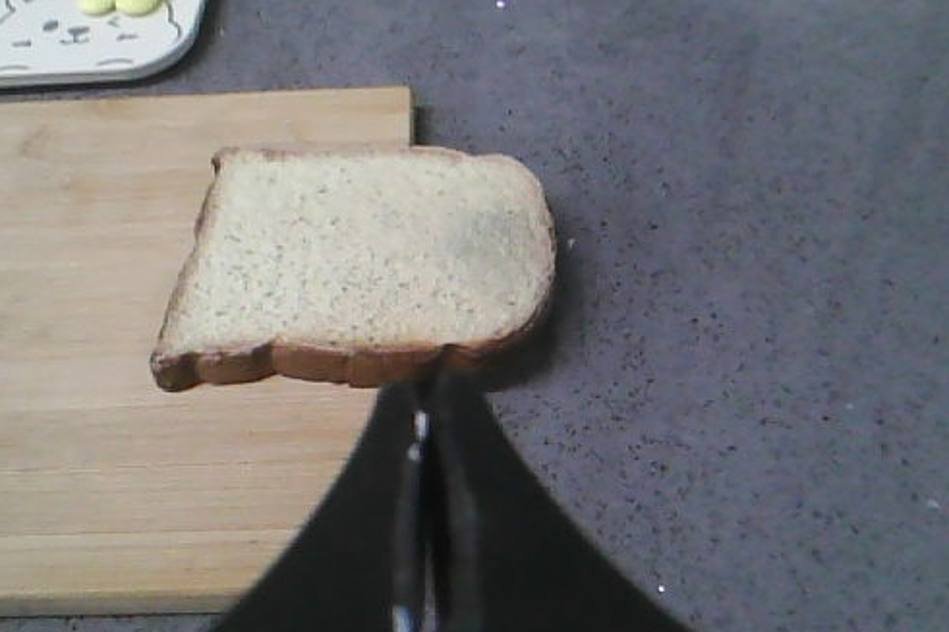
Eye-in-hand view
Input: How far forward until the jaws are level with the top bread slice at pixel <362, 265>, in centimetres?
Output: 21.7
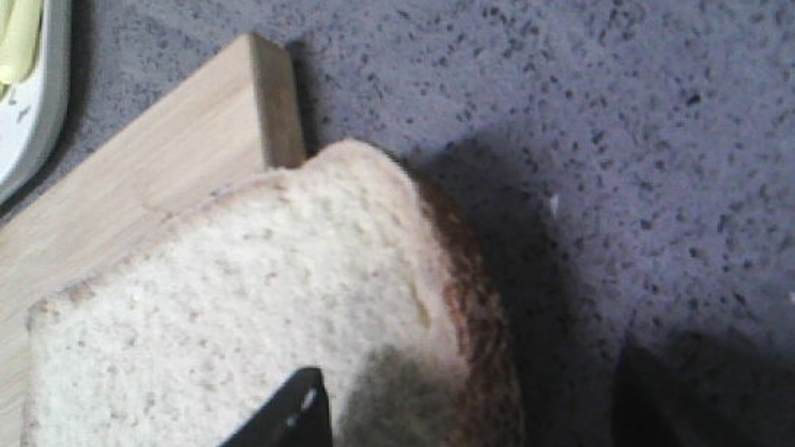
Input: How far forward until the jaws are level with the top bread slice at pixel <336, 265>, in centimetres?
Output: 3.1
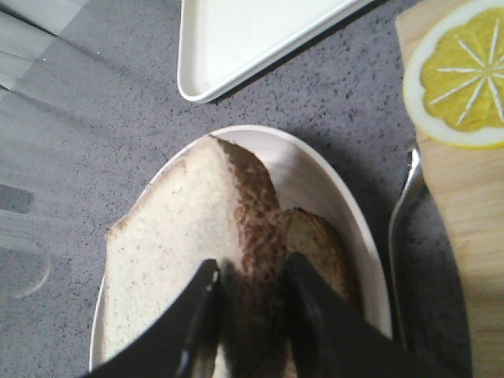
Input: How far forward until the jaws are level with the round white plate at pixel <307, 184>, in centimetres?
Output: 7.0
